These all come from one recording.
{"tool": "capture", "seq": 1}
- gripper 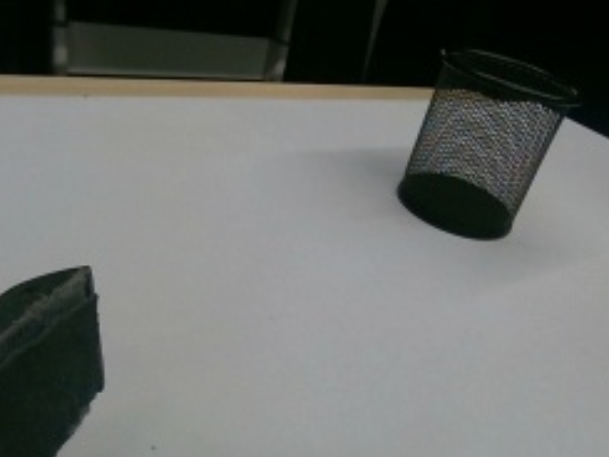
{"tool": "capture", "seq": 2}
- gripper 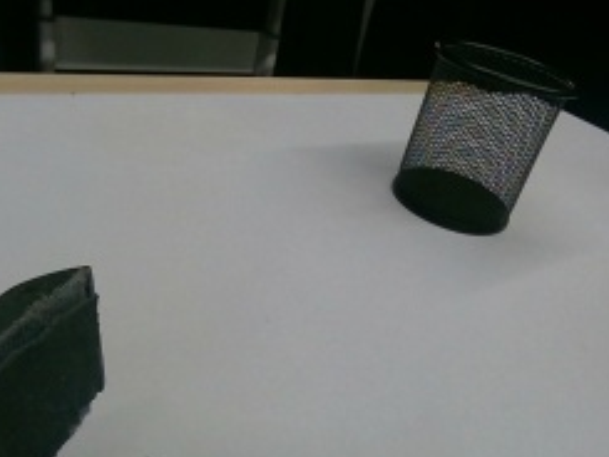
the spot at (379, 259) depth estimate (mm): 298
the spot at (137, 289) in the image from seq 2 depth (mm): 234
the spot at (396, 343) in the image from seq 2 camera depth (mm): 241
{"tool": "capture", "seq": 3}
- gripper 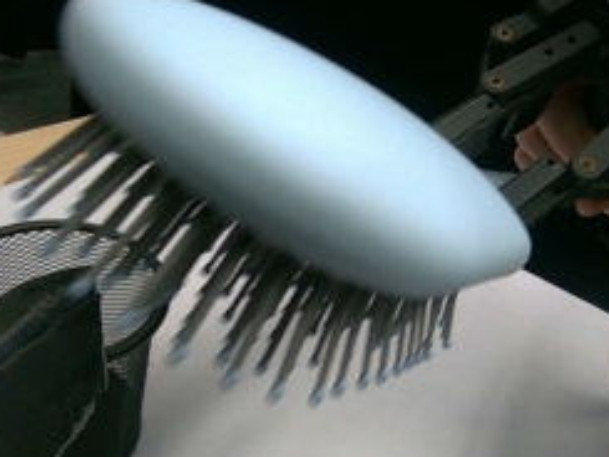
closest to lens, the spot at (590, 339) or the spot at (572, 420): spot at (572, 420)
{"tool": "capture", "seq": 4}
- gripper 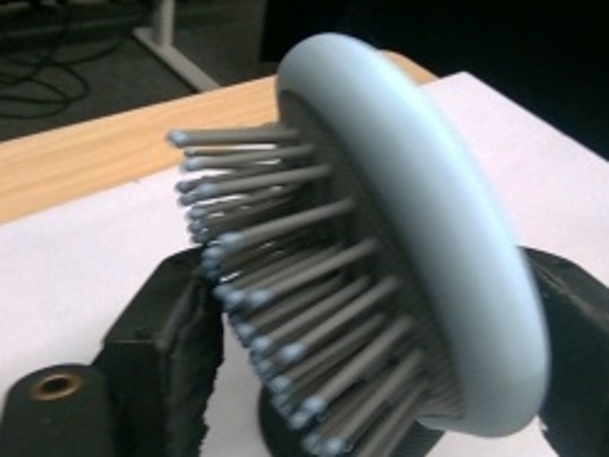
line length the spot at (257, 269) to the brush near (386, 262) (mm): 20
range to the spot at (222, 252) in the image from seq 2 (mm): 271
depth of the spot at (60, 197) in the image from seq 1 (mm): 283
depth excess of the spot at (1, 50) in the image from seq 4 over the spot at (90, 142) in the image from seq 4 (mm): 1248
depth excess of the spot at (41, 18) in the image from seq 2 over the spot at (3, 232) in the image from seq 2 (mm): 1217
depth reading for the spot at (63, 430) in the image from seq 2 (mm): 74
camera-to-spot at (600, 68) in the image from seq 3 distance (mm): 202
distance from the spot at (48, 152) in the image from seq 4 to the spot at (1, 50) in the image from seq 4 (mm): 1536
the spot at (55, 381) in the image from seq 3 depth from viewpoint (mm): 73
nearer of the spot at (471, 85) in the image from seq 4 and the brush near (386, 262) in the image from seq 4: brush near (386, 262) in the image from seq 4
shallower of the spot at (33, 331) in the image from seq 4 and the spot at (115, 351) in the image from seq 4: spot at (115, 351) in the image from seq 4
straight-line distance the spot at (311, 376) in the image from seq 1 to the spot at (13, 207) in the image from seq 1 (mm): 169
